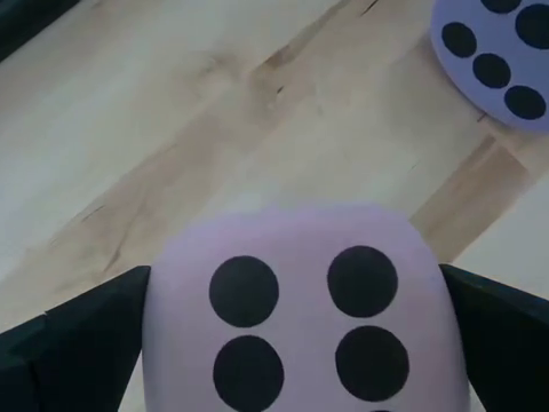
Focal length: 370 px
Does the gap between the lens and point [427, 105] exceed 40 centimeters?
No.

Now determine: point [442, 184] or point [370, 369], which is farther from the camera?
Point [442, 184].

From the camera, how far is point [413, 145]? No need to be exact.
18 centimeters.

